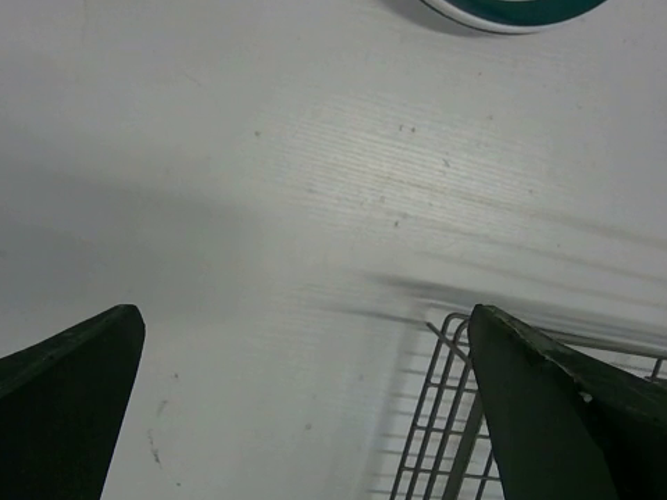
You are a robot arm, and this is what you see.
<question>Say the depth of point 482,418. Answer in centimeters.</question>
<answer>37.0 cm</answer>
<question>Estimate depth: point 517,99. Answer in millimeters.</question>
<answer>340 mm</answer>
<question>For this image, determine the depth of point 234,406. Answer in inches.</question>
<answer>13.1 in</answer>
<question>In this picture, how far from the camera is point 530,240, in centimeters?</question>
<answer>36.0 cm</answer>
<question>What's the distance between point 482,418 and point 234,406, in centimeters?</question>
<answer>17.0 cm</answer>
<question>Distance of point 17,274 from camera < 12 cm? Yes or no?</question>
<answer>no</answer>
